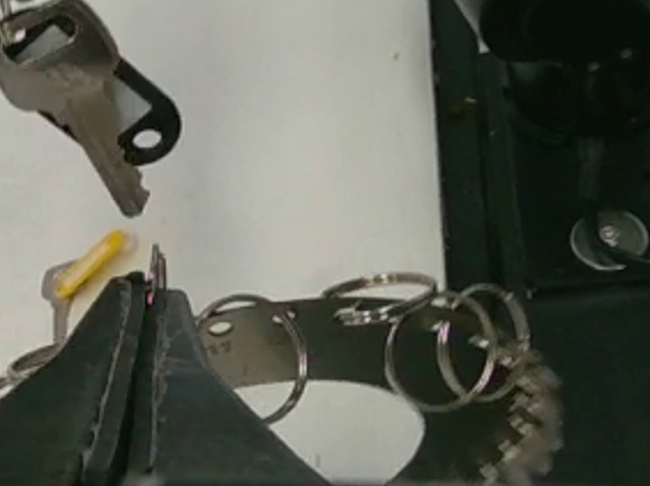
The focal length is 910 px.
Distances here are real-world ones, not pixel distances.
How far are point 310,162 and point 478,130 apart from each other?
0.09 m

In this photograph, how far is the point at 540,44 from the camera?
0.36 metres

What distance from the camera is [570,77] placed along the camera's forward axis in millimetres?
403

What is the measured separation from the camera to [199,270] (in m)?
0.46

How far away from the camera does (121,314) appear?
0.408 feet

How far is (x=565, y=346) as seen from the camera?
0.40 metres

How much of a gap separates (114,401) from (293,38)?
1.500ft

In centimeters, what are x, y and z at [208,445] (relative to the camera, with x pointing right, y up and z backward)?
(-1.1, -1.8, -8.2)

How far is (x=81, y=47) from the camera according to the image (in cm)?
17.6

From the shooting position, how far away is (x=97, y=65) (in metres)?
0.18

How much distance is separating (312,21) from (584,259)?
0.722 ft

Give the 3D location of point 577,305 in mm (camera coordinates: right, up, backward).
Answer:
(104, -26, -403)

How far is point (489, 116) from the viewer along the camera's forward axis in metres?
0.46

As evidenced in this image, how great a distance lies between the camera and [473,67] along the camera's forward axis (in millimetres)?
486

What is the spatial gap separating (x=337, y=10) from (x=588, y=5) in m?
0.21

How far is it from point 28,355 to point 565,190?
272 millimetres

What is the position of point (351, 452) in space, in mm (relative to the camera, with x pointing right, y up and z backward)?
(10, -88, -393)

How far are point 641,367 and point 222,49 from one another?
29.4cm
